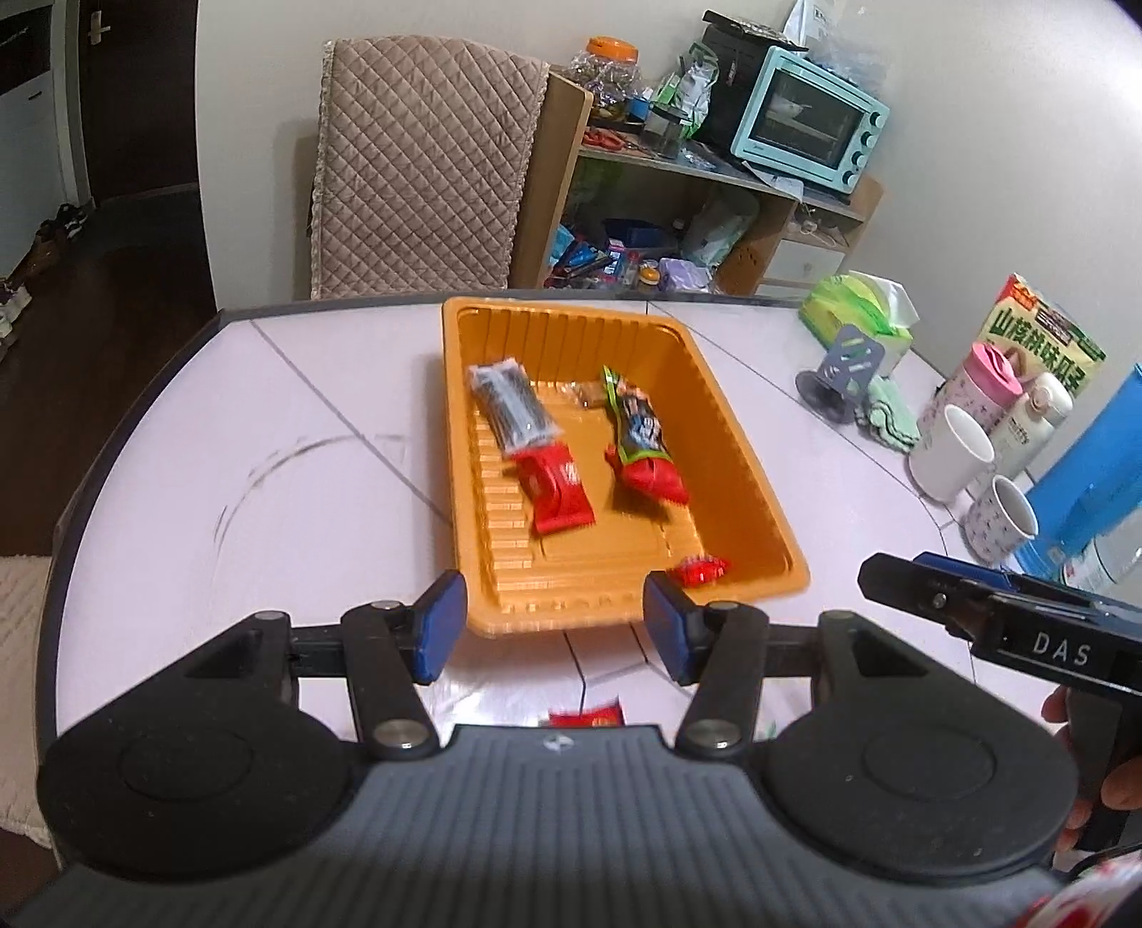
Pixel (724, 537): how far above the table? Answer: It's 23 millimeters up.
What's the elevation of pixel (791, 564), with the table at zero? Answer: Its height is 68 millimeters.
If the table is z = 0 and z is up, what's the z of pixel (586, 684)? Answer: It's 0 millimeters up.
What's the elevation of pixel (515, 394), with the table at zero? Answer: It's 28 millimeters up.
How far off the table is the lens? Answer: It's 304 millimeters up.
